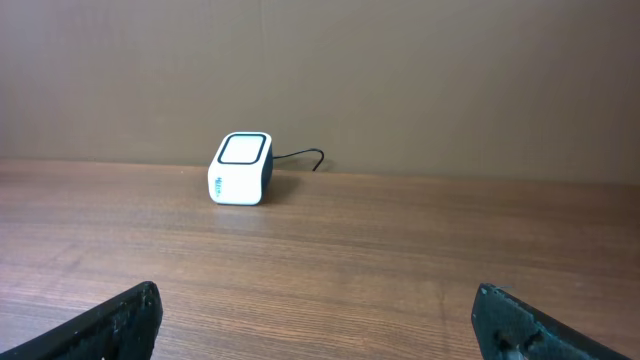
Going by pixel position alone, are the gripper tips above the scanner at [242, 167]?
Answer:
No.
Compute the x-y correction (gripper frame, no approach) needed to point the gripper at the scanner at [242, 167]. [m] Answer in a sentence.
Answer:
The sideways and vertical offset from the gripper's axis to the scanner at [242, 167] is 0.121 m left and 0.126 m down.
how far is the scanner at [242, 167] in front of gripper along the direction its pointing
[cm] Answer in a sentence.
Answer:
The forward distance from the fingertips along the tool axis to the scanner at [242, 167] is 40.2 cm.
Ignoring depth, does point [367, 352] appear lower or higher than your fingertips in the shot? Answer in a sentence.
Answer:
Point [367, 352] is lower in the shot.
